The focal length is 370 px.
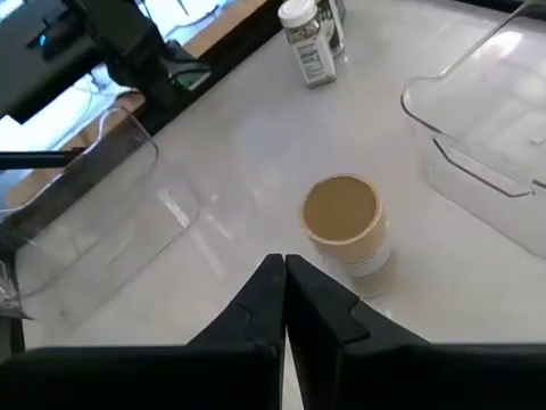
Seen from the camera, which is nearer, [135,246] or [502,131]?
[502,131]

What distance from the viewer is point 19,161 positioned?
50.4cm

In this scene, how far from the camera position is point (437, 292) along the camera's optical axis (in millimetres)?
317

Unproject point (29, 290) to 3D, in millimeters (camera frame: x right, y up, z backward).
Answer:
(-353, -124, -506)

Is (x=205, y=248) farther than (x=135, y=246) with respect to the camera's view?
No

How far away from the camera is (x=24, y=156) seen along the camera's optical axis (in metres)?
0.51

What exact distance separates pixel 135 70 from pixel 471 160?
0.44 meters

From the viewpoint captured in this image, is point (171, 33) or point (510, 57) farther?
point (171, 33)

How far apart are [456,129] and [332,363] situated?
0.39 meters

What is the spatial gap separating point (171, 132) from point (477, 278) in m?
0.46

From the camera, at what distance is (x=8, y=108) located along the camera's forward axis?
0.77m

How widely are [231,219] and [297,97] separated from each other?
0.657 ft

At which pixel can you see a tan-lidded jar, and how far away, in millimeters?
(342, 222), 268 millimeters

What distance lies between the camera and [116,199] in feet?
1.78

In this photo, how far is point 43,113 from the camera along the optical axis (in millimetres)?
815

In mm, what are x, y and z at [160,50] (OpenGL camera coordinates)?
(-169, 231, -541)

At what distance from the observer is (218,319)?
66 millimetres

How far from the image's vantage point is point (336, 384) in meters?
0.06
